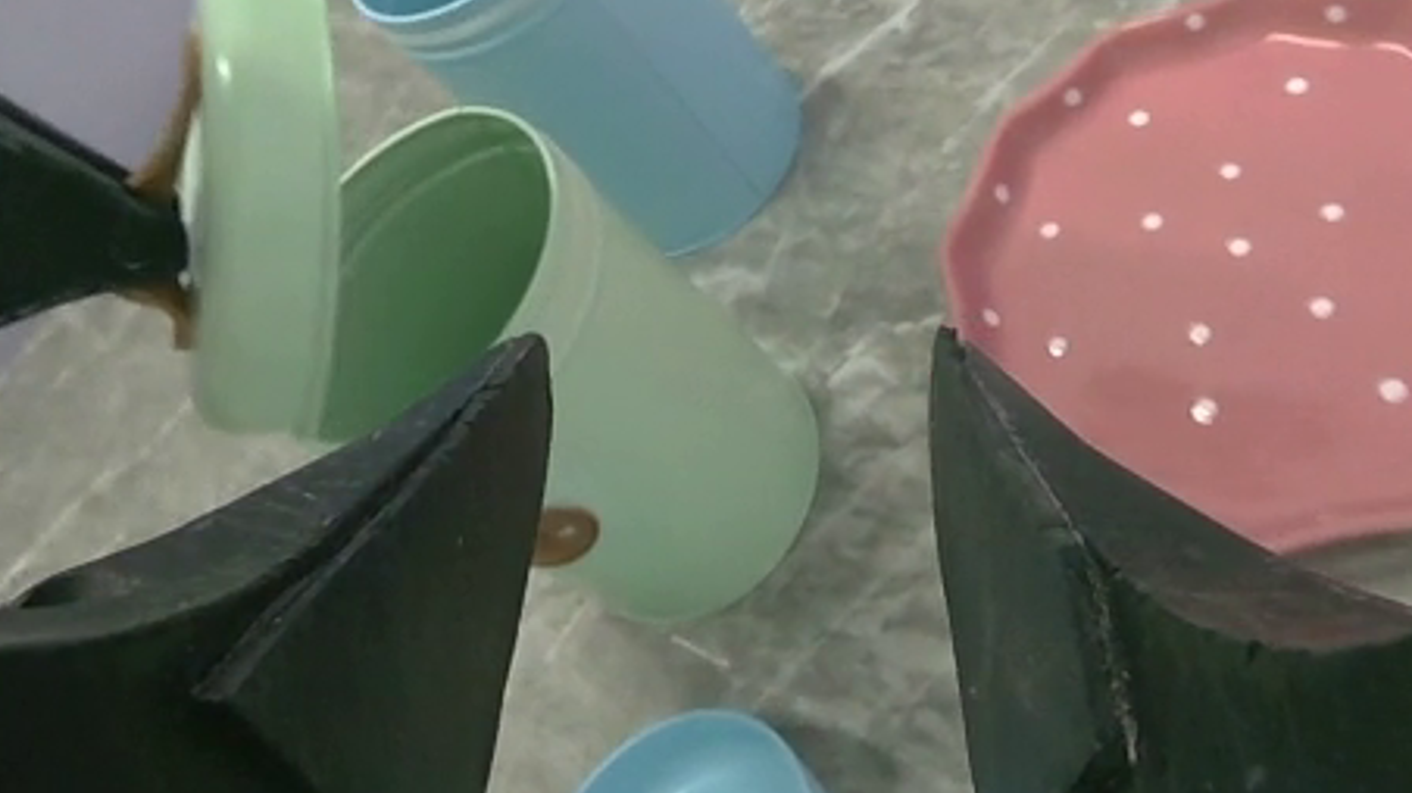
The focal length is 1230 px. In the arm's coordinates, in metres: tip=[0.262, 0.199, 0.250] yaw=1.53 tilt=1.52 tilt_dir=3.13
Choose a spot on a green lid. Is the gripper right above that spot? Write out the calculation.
Green lid: pixel (257, 188)
Spot straight below the gripper: (1188, 770)
Error right in the picture ≈ -0.114 m
Error up in the picture ≈ 0.072 m
Picture right, in the arm's axes = (cos(yaw), sin(yaw)) = (cos(1.53), sin(1.53)) = (0.041, 0.999)
Picture up, in the arm's axes = (-sin(yaw), cos(yaw)) = (-0.999, 0.041)
Move = error right × picture right + error up × picture up = -0.114 × (0.041, 0.999) + 0.072 × (-0.999, 0.041) = (-0.077, -0.111) m
New position = tip + move = (0.262, 0.199) + (-0.077, -0.111) = (0.185, 0.088) m
Distance to move = √((-0.077)² + (-0.111)²) = 0.135 m
Lined up (within 0.02 m)? 0.135 ≥ 0.02, so no
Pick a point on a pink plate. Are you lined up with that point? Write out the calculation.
Pink plate: pixel (1297, 245)
Spot straight below the gripper: (1188, 770)
Error right in the picture ≈ 0.061 m
Error up in the picture ≈ 0.143 m
Picture right, in the arm's axes = (cos(yaw), sin(yaw)) = (cos(1.53), sin(1.53)) = (0.041, 0.999)
Picture up, in the arm's axes = (-sin(yaw), cos(yaw)) = (-0.999, 0.041)
Move = error right × picture right + error up × picture up = 0.061 × (0.041, 0.999) + 0.143 × (-0.999, 0.041) = (-0.140, 0.067) m
New position = tip + move = (0.262, 0.199) + (-0.140, 0.067) = (0.122, 0.266) m
Distance to move = √((-0.140)² + 0.067²) = 0.155 m
Lined up (within 0.02 m)? 0.155 ≥ 0.02, so no
